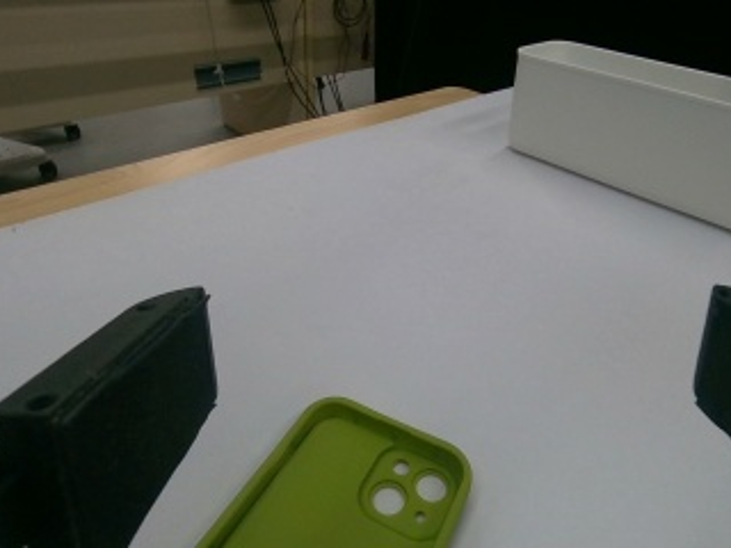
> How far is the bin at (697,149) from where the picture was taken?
~36.4 centimeters
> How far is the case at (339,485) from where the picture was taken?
~19.9 centimeters
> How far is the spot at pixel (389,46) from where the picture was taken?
~145.7 centimeters
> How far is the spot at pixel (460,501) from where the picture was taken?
~18.7 centimeters
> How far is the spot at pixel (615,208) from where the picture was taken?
~40.3 centimeters
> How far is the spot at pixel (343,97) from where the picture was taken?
~188.7 centimeters
